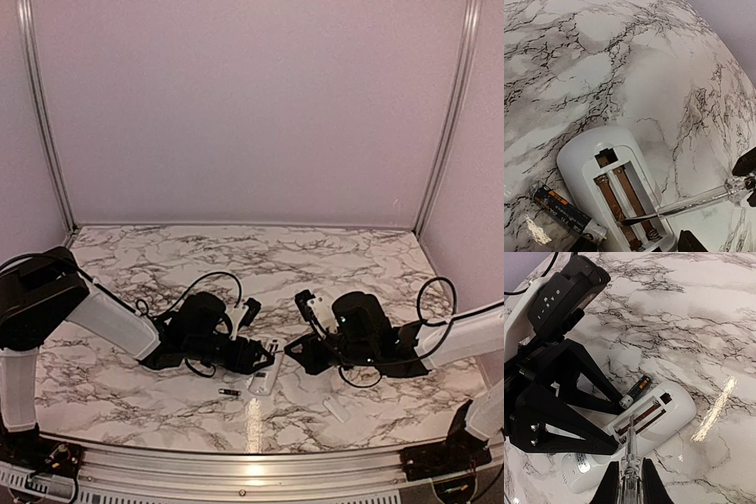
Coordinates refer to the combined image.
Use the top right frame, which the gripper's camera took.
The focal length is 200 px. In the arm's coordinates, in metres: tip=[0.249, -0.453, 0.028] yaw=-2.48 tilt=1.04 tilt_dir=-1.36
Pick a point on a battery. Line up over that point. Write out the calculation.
Battery: pixel (565, 212)
Where the gripper would land: (637, 241)
Offset right in the image ≈ -0.039 m
Offset up in the image ≈ 0.012 m
Image right, in the arm's axes = (cos(yaw), sin(yaw)) = (cos(-2.48), sin(-2.48)) = (-0.789, -0.614)
Image up, in the arm's axes = (-sin(yaw), cos(yaw)) = (0.614, -0.789)
Move = offset right × image right + offset up × image up = -0.039 × (-0.789, -0.614) + 0.012 × (0.614, -0.789) = (0.038, 0.014) m
Target = tip + move = (0.249, -0.453) + (0.038, 0.014) = (0.287, -0.439) m
Distance to move = √(0.038² + 0.014²) = 0.040 m
Already lined up (within 0.02 m)? 0.040 ≥ 0.02, so no
